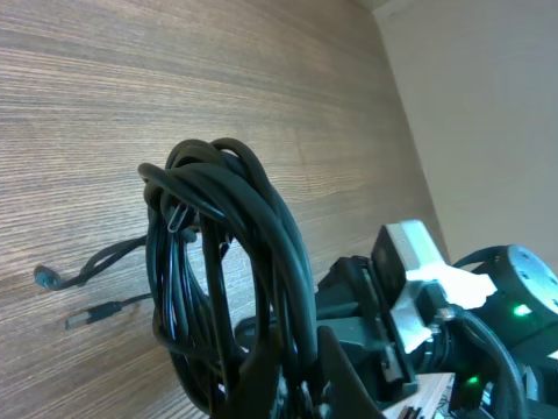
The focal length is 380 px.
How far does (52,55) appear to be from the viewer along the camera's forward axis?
291mm

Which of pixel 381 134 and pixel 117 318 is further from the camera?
pixel 381 134

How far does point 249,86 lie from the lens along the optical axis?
45.8cm

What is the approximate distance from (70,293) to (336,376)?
24.6 centimetres

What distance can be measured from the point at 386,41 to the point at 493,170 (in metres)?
0.389

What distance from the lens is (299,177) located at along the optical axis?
0.488m

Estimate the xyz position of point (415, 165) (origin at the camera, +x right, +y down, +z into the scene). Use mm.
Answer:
(307, -98, 829)

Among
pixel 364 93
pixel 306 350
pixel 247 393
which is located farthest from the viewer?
pixel 364 93

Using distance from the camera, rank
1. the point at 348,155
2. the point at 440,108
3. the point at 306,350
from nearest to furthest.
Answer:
the point at 306,350, the point at 348,155, the point at 440,108

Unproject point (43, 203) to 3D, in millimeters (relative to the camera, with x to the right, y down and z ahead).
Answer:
(-157, -4, 262)

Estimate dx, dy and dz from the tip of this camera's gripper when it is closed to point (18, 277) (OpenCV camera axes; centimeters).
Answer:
(-16.5, 0.8, 14.6)

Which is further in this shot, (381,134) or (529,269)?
(381,134)

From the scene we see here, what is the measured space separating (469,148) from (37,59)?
0.785 m

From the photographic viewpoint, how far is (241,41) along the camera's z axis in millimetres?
466

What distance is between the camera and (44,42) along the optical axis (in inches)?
11.37

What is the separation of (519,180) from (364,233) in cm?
41.5

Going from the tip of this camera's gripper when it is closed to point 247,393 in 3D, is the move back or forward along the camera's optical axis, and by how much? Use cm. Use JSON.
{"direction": "back", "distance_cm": 3.4}

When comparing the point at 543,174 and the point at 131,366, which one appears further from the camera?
the point at 543,174

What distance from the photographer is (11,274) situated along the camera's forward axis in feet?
0.783

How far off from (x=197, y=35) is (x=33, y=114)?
0.664ft

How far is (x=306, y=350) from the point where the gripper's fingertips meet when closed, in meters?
0.012

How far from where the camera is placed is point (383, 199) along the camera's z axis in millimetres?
660

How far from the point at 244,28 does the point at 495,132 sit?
0.582m

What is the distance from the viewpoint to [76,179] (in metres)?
0.281

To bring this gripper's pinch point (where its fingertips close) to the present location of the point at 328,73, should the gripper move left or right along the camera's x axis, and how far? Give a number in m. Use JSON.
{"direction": "right", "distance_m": 0.077}

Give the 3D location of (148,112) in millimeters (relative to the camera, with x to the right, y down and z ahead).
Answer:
(-115, -86, 341)

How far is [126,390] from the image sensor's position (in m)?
0.270
